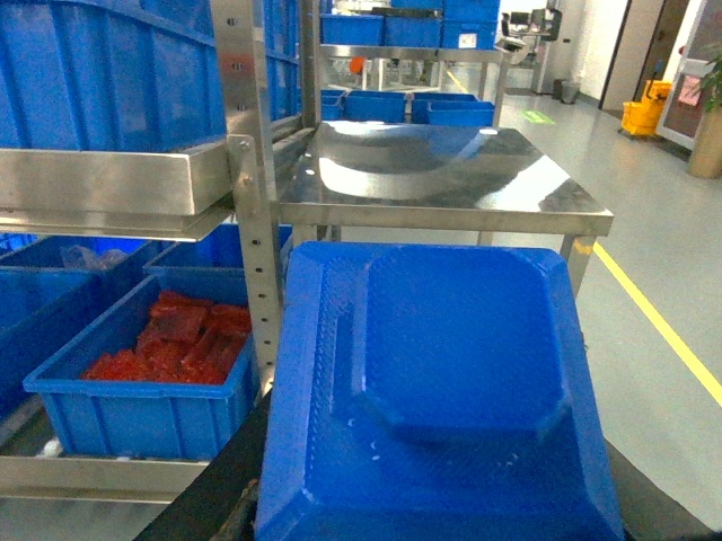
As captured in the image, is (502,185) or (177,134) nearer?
(177,134)

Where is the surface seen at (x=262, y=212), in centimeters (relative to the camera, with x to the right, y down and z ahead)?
(-16.0, -10.2, 67.5)

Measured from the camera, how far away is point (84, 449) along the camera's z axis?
2.695 ft

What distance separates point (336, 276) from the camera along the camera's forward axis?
0.070 m

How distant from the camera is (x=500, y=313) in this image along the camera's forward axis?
0.065 m

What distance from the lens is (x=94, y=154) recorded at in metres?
0.497

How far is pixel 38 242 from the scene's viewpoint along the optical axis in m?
1.351

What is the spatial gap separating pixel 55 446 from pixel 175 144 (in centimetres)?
61.2

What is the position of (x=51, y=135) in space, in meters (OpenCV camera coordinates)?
(-0.351, -0.161, 0.500)

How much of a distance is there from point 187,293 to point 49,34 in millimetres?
795

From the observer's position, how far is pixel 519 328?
64 mm

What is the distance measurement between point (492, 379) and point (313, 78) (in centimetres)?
123.7

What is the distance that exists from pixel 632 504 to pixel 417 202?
738 millimetres

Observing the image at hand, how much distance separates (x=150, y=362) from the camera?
3.103ft

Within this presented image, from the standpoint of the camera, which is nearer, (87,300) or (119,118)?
(119,118)

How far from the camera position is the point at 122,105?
20.50 inches

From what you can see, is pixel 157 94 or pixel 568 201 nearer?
pixel 157 94
